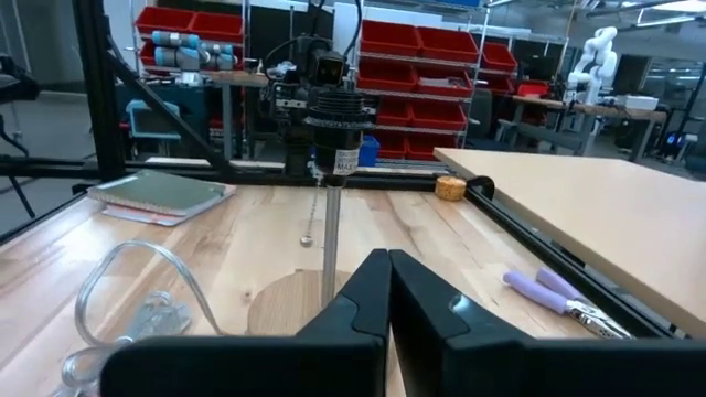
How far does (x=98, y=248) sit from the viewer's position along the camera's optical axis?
0.45 metres

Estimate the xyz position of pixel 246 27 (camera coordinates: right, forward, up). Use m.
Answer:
(-1.096, 3.562, 1.739)

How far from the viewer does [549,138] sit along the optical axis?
3.27m

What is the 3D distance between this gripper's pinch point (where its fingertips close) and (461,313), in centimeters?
4.5

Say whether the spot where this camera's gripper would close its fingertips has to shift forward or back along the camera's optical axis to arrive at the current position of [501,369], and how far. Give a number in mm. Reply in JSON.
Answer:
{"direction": "back", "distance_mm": 68}

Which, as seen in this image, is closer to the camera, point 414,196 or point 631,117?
point 414,196

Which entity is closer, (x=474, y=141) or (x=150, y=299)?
(x=150, y=299)

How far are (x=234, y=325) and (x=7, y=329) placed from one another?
0.630 ft

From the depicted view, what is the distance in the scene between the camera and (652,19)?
4418 millimetres

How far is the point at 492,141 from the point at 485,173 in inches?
114.24

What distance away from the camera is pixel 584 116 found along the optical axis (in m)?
2.99

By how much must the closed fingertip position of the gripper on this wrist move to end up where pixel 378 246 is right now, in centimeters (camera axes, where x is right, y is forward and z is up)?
(2.4, 40.8, -5.0)

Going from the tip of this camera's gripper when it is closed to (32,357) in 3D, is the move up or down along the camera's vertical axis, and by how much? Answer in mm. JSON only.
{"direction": "down", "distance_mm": 109}

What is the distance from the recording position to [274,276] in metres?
0.42

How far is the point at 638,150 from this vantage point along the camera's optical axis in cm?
303.0

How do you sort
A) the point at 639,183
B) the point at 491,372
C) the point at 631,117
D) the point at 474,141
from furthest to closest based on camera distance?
the point at 474,141 → the point at 631,117 → the point at 639,183 → the point at 491,372

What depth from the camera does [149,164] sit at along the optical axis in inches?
29.04

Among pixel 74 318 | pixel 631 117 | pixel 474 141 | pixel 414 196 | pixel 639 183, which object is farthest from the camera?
pixel 474 141

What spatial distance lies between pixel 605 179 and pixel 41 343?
119.9 cm

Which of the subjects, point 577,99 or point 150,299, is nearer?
point 150,299

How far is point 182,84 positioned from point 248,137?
0.69 m

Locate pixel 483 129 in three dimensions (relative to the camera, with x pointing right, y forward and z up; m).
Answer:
(1.316, 3.632, 0.716)

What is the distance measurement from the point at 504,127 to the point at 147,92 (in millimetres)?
3556

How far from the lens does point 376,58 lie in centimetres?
315.2

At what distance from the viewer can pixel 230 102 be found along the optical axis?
8.087 feet

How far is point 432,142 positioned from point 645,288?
314.3 cm

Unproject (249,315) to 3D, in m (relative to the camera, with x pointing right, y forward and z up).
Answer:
(-0.100, 0.336, -0.110)
